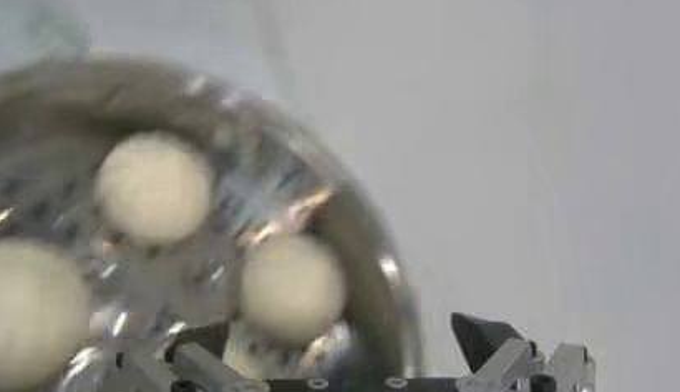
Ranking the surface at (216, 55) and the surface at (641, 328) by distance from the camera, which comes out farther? the surface at (216, 55)
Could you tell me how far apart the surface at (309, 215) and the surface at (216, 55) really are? 41.0 cm
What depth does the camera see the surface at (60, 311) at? 27.0 cm
